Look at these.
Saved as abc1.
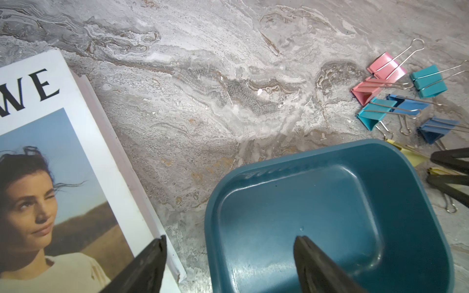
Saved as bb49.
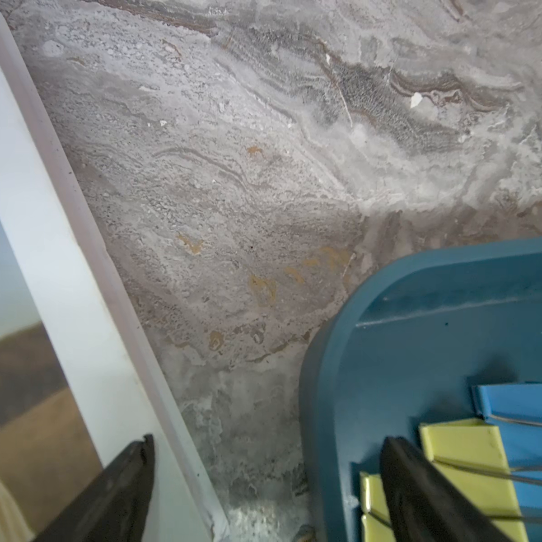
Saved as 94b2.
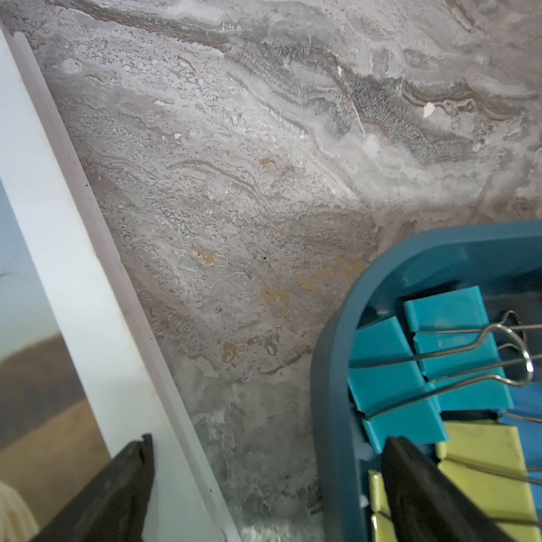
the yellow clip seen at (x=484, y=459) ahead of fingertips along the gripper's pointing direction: 1.8 cm
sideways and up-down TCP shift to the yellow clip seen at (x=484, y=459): right by 9.1 cm, down by 3.6 cm
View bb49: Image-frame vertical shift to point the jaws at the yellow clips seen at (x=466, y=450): down
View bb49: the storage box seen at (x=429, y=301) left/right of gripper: right
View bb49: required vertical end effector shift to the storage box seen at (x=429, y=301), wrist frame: up by 0.3 cm
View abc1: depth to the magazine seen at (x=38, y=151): 14.8 cm
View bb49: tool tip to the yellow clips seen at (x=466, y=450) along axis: 2.3 cm
